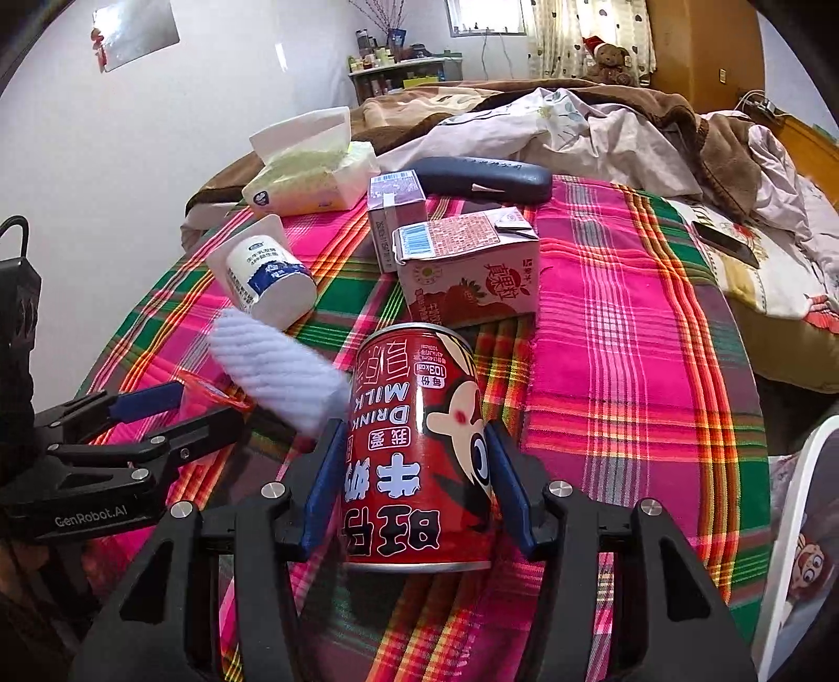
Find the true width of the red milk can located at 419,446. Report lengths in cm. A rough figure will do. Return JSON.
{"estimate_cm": 4}
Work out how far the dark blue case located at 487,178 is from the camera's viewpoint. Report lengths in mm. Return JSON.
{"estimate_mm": 255}
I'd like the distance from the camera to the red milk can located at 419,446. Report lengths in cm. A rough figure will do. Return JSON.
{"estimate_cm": 9}
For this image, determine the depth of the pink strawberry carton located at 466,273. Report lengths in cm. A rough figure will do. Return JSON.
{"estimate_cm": 15}
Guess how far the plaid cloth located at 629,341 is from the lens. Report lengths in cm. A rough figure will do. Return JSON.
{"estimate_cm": 15}
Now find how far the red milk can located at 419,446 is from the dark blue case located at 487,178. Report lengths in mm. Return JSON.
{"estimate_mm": 253}
